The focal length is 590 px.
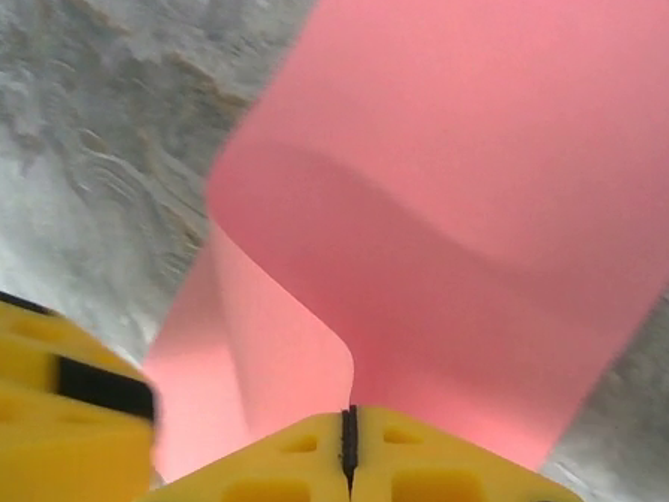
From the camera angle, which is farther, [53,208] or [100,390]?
[53,208]

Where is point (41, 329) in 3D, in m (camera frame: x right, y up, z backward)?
(-0.062, -0.017, -0.125)

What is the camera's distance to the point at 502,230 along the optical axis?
0.115 metres

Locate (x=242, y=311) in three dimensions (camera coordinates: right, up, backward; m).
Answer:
(-0.024, -0.016, -0.154)

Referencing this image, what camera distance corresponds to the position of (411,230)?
0.125 metres

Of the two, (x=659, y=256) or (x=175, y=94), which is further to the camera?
(x=175, y=94)

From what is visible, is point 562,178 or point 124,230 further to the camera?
point 124,230

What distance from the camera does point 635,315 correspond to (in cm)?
10.2

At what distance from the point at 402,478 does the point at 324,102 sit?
0.295 feet

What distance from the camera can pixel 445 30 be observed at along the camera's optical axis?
11.8 cm

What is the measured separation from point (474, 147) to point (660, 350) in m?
0.050

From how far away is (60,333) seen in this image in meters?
0.126

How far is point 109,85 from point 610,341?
6.13 inches

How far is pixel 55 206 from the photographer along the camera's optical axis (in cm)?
19.8

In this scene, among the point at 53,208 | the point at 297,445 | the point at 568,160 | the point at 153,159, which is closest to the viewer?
the point at 297,445

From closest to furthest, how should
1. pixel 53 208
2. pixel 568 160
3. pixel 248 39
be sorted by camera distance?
pixel 568 160 → pixel 248 39 → pixel 53 208

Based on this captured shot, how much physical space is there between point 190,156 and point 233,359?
5.7 centimetres

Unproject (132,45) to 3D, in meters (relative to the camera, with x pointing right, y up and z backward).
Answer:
(-0.061, 0.062, -0.172)

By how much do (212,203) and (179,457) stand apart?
74 millimetres

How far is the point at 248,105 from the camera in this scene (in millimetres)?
148

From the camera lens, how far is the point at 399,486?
0.235 ft

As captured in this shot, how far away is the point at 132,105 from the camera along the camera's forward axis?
0.173m

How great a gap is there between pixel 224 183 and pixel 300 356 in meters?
0.049
